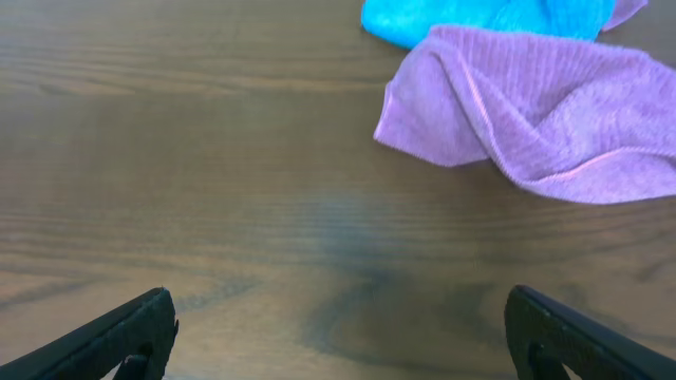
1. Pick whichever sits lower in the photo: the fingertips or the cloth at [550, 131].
The fingertips.
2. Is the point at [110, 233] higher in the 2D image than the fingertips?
Yes.
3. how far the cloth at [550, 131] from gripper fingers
0.231m.
